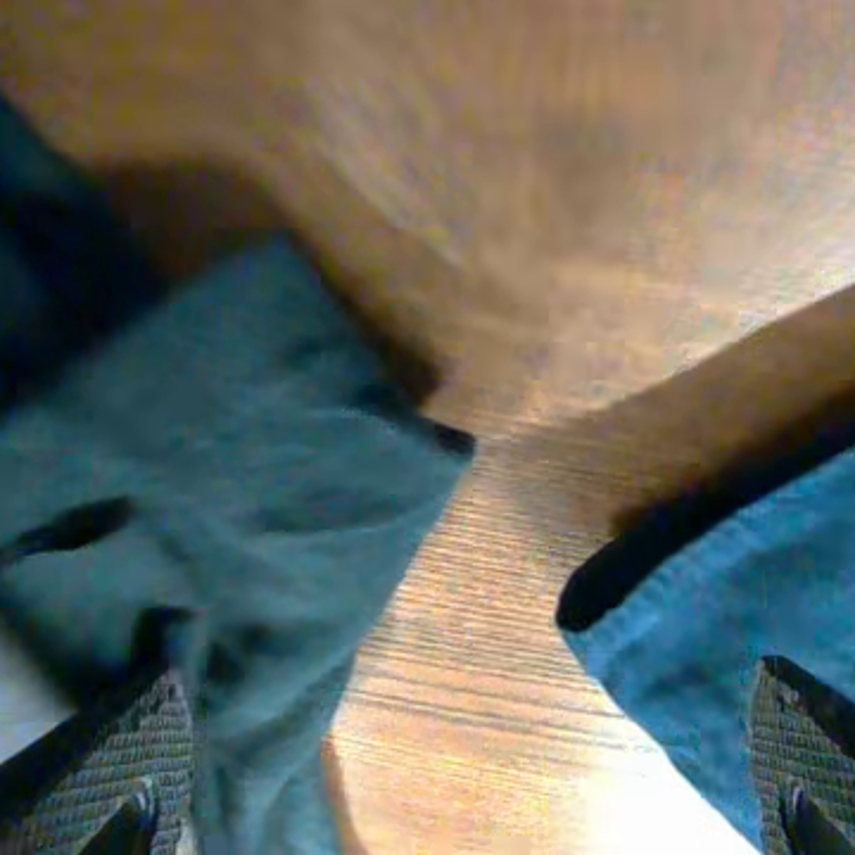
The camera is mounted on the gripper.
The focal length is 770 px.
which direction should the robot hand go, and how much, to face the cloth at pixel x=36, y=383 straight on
Left by 6.7 centimeters, then up by 2.6 centimeters.
